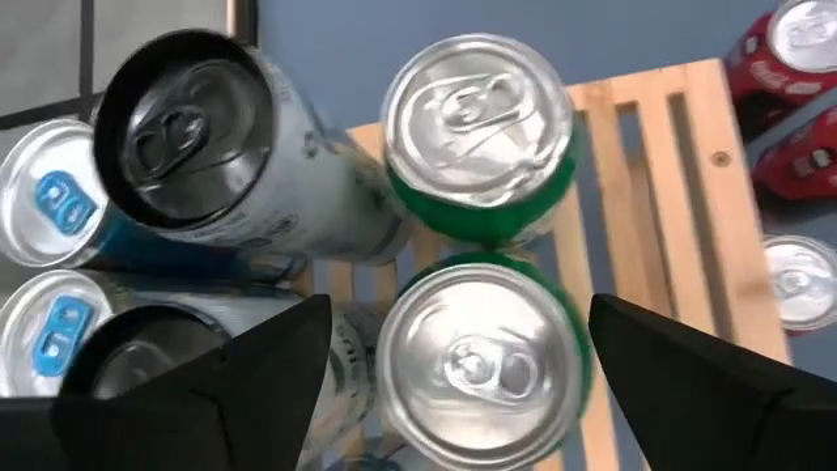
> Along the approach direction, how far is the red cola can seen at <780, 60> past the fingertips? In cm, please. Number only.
18.8
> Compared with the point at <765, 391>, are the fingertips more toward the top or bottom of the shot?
top
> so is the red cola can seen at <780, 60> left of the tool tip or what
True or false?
false
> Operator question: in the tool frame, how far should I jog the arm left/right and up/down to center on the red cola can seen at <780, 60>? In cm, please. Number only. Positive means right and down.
(21.2, -7.1)
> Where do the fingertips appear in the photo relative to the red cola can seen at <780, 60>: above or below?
below
